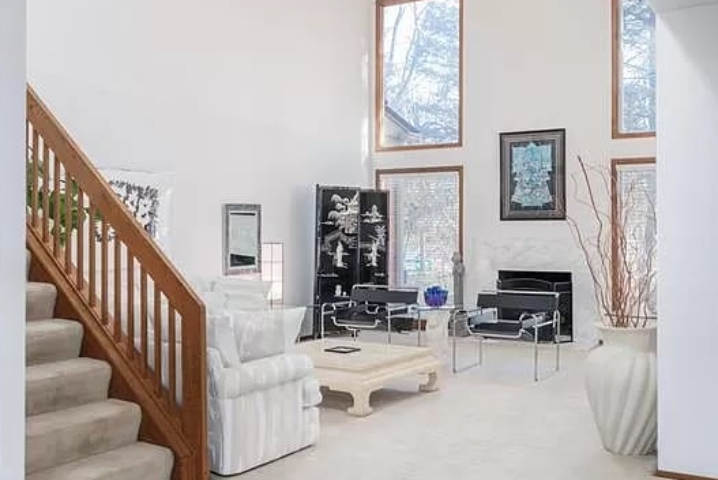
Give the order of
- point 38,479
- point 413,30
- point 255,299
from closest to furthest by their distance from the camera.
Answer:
point 38,479 → point 255,299 → point 413,30

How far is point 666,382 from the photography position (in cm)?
438

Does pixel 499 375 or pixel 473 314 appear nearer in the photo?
pixel 499 375

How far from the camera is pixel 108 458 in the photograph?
4007mm

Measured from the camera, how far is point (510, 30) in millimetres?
10306

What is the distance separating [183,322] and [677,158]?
2661 millimetres

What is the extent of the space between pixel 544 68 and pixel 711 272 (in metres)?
6.25

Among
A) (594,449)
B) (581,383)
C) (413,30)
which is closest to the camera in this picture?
(594,449)

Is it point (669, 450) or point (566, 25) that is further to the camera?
point (566, 25)

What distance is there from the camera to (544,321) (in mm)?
8253

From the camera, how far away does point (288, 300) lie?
9.77 metres

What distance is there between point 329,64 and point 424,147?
1640 millimetres

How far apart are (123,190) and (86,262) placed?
1.24m

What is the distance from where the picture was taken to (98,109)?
7.23m

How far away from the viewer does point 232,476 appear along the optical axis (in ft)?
14.4

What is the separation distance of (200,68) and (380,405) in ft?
13.3

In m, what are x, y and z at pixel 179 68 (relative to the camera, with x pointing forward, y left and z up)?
(8.16, 1.75, 1.67)

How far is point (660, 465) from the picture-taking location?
14.4 ft

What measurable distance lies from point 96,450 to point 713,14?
147 inches

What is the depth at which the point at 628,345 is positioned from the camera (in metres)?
4.77

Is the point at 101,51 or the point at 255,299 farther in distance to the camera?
the point at 101,51

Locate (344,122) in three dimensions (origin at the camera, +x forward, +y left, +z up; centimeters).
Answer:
(1075, 19, 151)

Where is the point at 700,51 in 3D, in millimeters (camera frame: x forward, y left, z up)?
(4238, -1720, 951)
